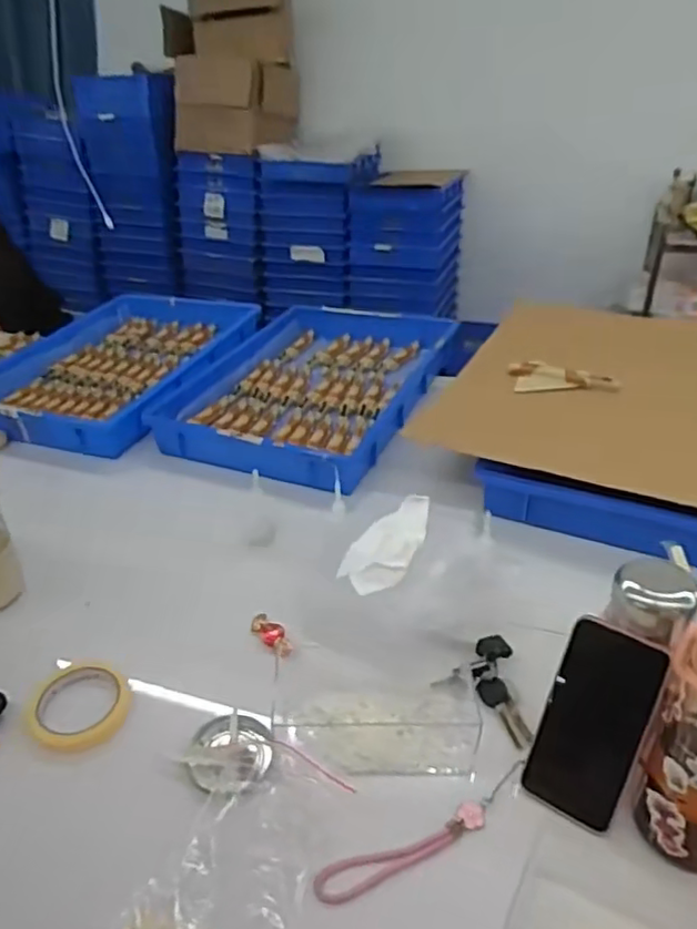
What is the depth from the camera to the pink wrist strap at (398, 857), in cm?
54.2
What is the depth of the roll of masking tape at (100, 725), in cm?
67.4
